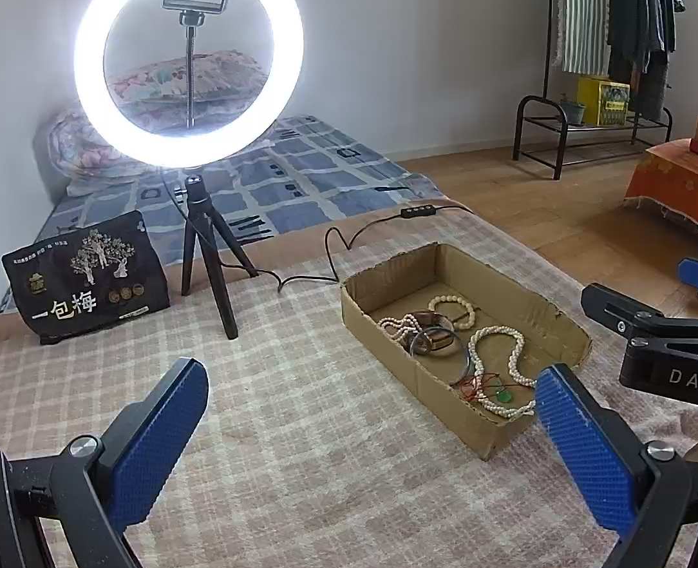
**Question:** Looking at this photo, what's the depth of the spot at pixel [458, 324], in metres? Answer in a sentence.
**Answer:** In camera coordinates, the spot at pixel [458, 324] has a depth of 0.475 m.

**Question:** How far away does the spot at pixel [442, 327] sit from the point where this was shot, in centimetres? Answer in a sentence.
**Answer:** The spot at pixel [442, 327] appears at a camera distance of 43.5 cm.

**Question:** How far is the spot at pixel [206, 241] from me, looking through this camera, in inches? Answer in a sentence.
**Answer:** The estimated depth of the spot at pixel [206, 241] from the camera is 18.5 in.

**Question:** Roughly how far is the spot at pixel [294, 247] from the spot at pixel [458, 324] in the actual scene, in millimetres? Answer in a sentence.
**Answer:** The estimated distance from the spot at pixel [458, 324] to the spot at pixel [294, 247] is 312 mm.

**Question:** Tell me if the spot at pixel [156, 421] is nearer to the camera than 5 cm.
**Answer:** No

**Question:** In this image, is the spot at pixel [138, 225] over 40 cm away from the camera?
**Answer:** Yes

